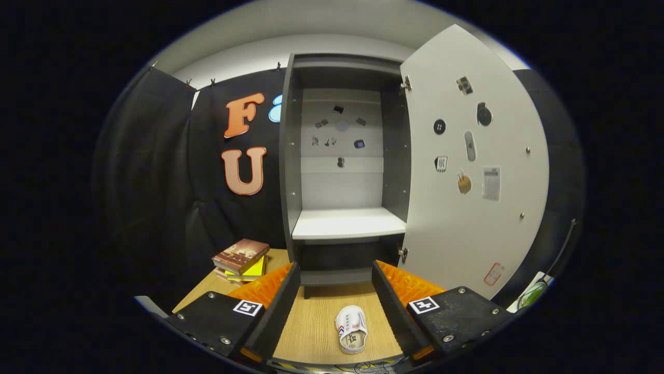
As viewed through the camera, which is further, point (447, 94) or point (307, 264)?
point (307, 264)

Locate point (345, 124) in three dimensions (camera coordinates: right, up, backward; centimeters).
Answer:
(3.9, 33.2, -65.5)

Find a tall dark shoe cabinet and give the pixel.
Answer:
[290,171]

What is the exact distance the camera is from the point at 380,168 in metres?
0.69

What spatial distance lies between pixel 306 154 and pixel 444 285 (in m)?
0.67

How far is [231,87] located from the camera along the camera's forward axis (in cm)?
74.4

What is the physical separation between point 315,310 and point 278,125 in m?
0.97

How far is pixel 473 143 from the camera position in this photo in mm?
201

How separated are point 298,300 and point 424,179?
1.927 feet

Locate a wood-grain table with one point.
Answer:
(316, 327)

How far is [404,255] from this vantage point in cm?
44.5

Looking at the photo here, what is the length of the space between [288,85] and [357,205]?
1.879ft

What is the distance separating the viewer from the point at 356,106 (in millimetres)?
644

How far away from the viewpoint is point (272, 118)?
801 mm

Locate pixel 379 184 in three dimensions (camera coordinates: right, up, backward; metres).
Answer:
(0.183, 0.045, -0.708)

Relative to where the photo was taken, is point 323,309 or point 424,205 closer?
point 424,205

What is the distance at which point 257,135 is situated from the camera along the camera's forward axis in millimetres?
810

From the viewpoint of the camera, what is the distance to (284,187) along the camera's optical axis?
38.7 cm

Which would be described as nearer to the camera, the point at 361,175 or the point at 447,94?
the point at 447,94
